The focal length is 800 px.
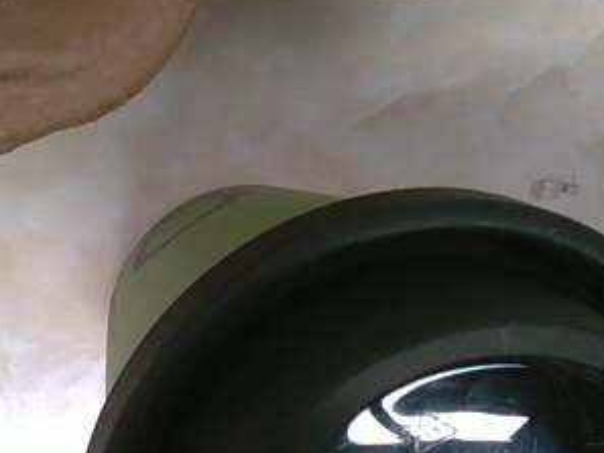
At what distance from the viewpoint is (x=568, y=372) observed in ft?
0.294

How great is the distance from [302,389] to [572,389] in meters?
0.032

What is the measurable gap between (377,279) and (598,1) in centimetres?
15.8

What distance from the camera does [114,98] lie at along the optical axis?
5.46 inches

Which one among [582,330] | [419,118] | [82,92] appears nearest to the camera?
[582,330]

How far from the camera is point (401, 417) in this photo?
0.285ft

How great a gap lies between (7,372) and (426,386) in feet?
0.440

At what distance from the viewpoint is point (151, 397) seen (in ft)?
0.291

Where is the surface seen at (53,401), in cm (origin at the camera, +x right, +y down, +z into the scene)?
(-6.2, 4.4, 19.3)

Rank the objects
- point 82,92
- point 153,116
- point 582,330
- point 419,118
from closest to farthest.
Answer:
point 582,330 < point 82,92 < point 153,116 < point 419,118

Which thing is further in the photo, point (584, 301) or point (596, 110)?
point (596, 110)

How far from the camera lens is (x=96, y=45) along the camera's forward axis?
0.141 m

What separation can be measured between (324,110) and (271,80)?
1.5 cm

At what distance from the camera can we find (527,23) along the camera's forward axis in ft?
0.701

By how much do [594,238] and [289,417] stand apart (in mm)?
44

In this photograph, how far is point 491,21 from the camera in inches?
8.28

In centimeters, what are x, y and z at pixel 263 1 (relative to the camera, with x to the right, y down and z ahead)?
(-0.9, -5.2, 19.1)

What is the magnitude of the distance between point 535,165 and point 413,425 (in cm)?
14.9

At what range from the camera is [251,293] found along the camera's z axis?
88 mm

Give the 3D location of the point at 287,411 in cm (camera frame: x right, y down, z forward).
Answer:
(-0.1, 1.8, 7.9)

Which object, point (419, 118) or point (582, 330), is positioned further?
point (419, 118)

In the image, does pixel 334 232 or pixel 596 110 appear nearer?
pixel 334 232

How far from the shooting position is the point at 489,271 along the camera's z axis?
94 mm
